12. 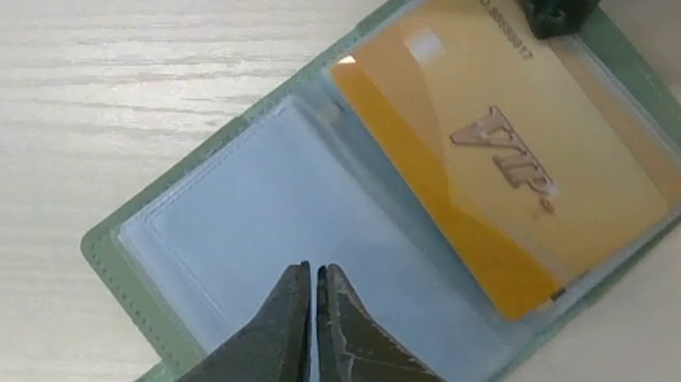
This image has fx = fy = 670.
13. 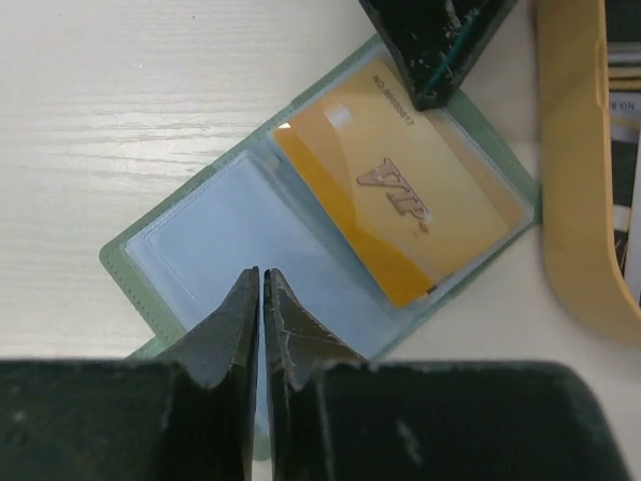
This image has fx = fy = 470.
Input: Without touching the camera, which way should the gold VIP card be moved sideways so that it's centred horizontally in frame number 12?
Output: Left
